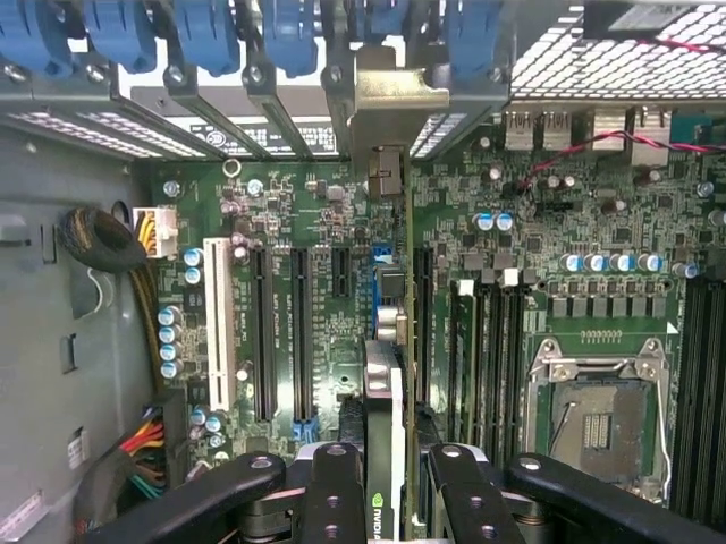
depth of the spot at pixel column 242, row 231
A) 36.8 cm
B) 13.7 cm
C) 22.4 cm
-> C
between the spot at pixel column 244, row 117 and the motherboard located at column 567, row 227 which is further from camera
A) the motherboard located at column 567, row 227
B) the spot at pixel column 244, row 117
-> A
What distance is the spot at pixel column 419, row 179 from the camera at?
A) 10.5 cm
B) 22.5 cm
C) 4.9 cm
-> B
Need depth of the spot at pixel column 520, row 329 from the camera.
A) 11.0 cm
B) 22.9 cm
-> B
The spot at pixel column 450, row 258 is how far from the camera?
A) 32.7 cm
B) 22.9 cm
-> B
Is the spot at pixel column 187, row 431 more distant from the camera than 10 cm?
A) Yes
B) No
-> A
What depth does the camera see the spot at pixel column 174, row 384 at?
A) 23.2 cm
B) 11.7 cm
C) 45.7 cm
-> A
